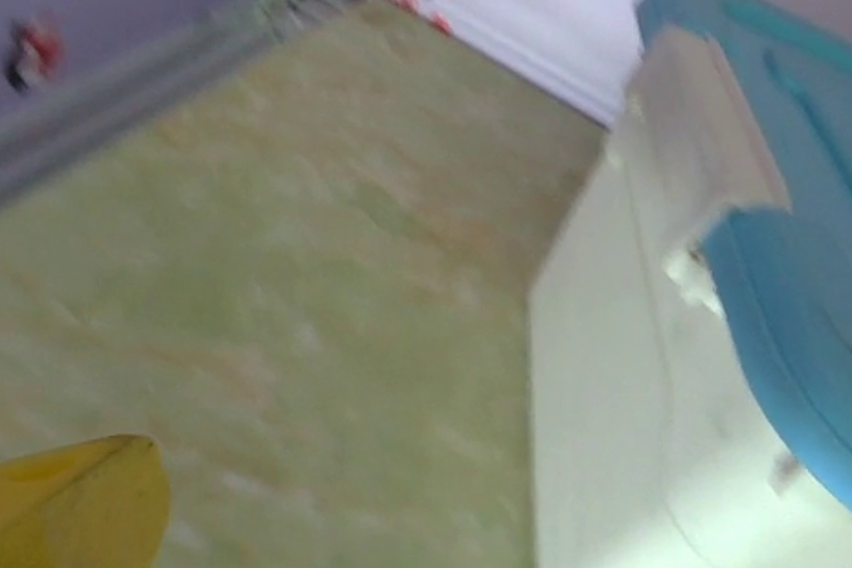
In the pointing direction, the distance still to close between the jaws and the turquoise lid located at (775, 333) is 5.3 centimetres.
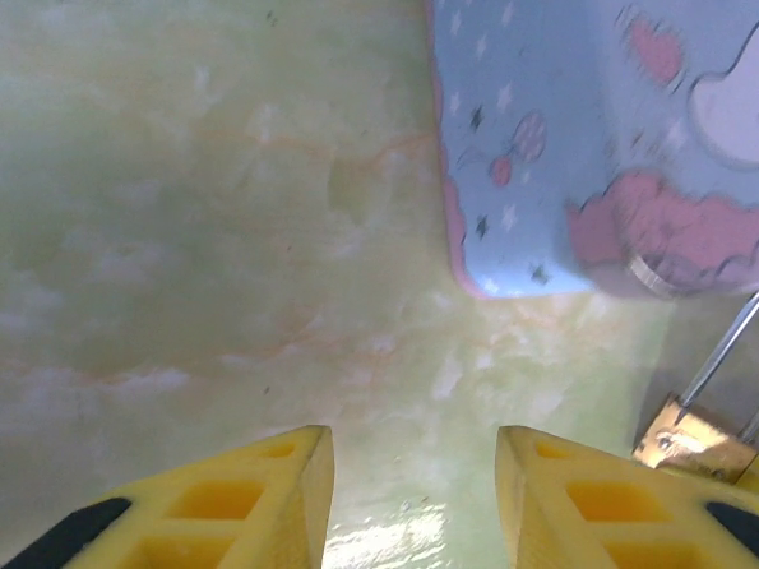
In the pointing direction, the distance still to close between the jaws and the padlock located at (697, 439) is 5.0 centimetres.
